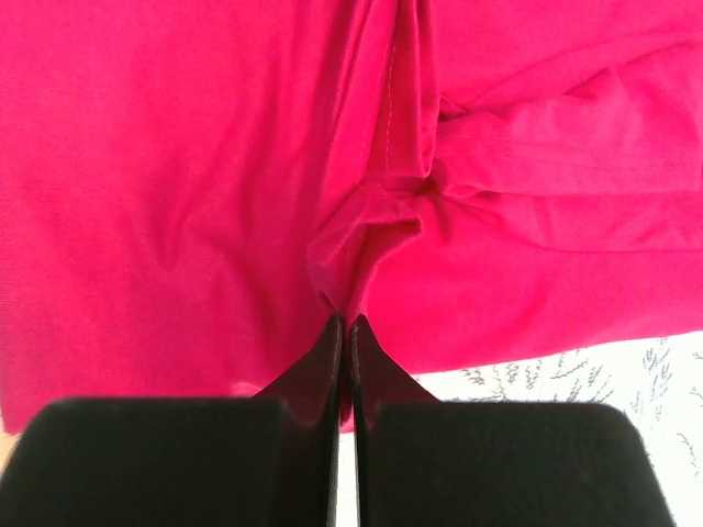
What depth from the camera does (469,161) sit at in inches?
6.76

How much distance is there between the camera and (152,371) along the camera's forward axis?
0.581 ft

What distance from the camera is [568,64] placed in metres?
0.196

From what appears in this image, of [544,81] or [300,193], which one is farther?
[544,81]

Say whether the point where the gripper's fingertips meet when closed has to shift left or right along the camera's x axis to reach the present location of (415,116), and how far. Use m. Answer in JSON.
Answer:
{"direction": "right", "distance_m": 0.025}

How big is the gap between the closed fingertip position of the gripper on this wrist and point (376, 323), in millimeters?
49

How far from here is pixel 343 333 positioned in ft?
0.410

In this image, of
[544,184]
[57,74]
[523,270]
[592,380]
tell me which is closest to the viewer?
[57,74]

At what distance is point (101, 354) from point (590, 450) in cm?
18.5

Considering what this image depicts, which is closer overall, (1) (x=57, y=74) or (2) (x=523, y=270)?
(1) (x=57, y=74)

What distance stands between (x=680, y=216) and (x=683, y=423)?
0.461 ft

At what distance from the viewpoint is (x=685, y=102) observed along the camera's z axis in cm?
20.4

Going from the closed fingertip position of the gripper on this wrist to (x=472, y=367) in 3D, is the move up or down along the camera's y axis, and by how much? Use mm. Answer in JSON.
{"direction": "down", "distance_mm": 30}

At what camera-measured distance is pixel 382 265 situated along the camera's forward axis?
0.624 ft

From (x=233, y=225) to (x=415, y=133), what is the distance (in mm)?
80

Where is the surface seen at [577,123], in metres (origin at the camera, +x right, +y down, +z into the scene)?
(0.100, -0.064, 0.190)

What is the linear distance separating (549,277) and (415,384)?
0.514ft

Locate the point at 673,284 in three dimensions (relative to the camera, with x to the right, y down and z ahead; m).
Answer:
(0.176, 0.009, 0.233)

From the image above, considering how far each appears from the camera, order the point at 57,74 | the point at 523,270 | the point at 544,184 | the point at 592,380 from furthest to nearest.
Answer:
the point at 592,380 → the point at 523,270 → the point at 544,184 → the point at 57,74

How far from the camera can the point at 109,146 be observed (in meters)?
0.157

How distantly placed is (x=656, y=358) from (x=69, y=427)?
310 millimetres

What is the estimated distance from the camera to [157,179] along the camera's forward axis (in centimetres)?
16.3

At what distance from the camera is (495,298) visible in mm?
209

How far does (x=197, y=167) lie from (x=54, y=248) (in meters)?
0.061

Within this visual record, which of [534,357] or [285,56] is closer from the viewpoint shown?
[285,56]

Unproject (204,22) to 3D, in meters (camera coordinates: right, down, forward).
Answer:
(-0.053, -0.089, 0.155)

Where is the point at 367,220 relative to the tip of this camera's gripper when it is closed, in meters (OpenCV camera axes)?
(0.007, -0.037, 0.011)
